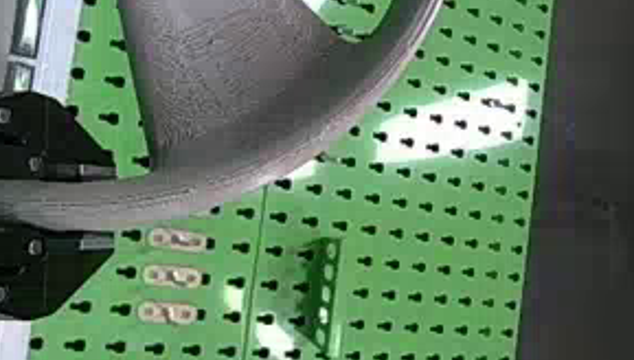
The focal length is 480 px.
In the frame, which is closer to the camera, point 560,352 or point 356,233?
point 356,233

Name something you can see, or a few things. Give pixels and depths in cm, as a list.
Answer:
- bracket [327, 295]: 67.0 cm

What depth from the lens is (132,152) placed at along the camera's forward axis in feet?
2.061

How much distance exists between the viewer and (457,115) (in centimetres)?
81.6

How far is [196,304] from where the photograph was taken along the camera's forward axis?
25.37 inches

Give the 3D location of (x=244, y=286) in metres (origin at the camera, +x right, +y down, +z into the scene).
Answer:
(-0.104, 0.153, 0.670)

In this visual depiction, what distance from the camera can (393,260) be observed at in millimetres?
758

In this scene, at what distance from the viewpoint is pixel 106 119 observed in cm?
63.2

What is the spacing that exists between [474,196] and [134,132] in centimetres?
55.5

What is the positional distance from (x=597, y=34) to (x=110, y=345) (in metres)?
1.084

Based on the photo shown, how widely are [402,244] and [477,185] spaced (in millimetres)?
183

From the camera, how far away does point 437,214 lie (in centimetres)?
79.1

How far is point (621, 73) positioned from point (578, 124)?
168 millimetres

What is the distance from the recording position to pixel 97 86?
61.7cm

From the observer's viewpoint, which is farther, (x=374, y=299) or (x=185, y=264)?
(x=374, y=299)

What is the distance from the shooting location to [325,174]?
724 mm

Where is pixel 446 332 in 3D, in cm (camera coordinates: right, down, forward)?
(21.7, 25.6, 78.6)

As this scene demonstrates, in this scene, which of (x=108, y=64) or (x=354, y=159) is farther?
(x=354, y=159)
